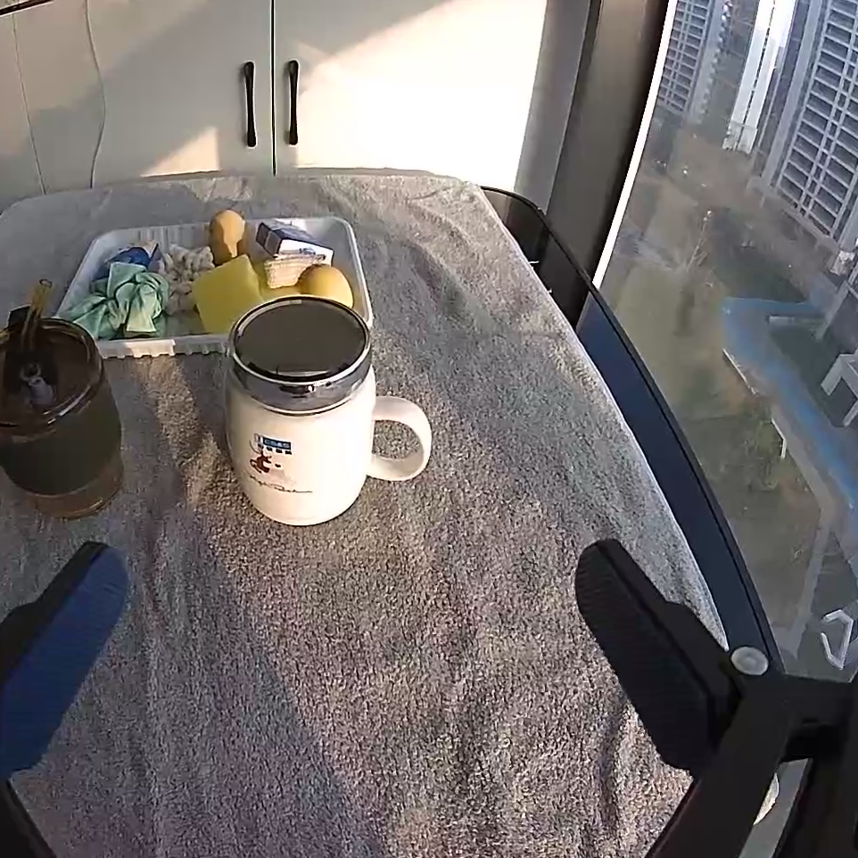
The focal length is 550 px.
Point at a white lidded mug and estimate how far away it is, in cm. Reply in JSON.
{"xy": [303, 426], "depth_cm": 27.8}
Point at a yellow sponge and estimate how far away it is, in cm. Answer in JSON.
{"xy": [225, 292], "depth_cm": 44.2}
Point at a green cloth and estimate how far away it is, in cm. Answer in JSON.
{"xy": [120, 303], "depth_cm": 42.2}
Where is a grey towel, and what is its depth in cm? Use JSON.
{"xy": [348, 707], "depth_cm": 25.9}
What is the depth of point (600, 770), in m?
0.227
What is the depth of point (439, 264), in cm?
55.7
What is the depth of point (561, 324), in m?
0.502
